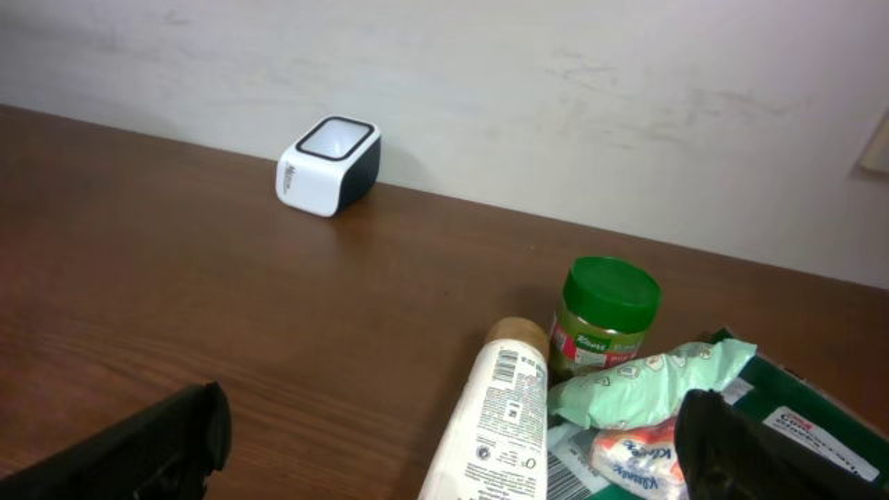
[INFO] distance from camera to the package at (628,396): 10 inches
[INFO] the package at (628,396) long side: 4 inches
